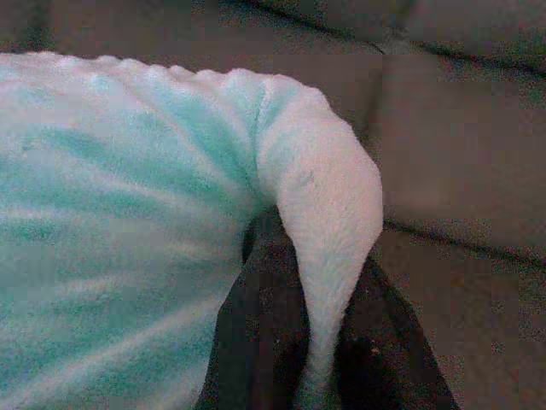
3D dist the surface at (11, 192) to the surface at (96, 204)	1.8 cm.
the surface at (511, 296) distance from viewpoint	42.2 cm.
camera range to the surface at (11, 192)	7.9 cm.
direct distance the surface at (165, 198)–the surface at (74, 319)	3.5 cm.
